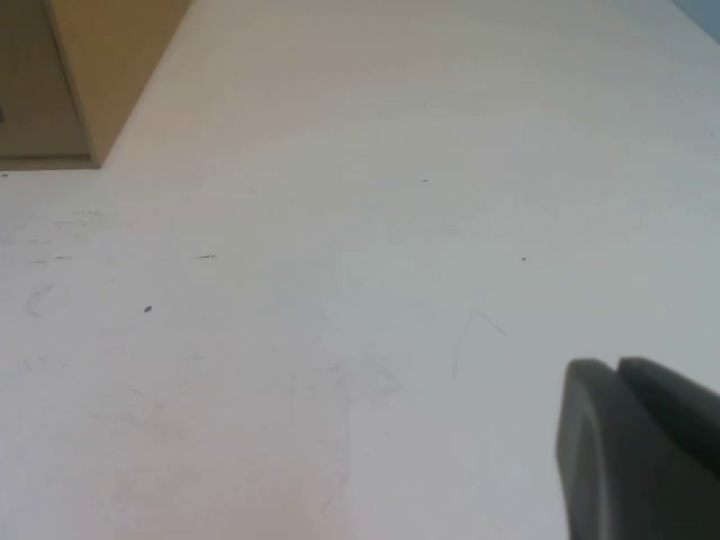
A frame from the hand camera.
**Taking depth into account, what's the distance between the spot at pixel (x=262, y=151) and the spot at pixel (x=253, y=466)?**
25.4 centimetres.

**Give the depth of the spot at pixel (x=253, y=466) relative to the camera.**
26.7 centimetres.

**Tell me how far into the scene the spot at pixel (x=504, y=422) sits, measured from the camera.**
27.9 centimetres.

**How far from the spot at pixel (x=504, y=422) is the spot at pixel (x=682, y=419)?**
20.3 centimetres.

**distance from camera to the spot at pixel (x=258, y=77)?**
55.8 centimetres.

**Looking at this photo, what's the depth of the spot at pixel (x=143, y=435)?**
28.1 centimetres.

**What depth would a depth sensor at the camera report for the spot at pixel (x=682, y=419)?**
8.3 centimetres.

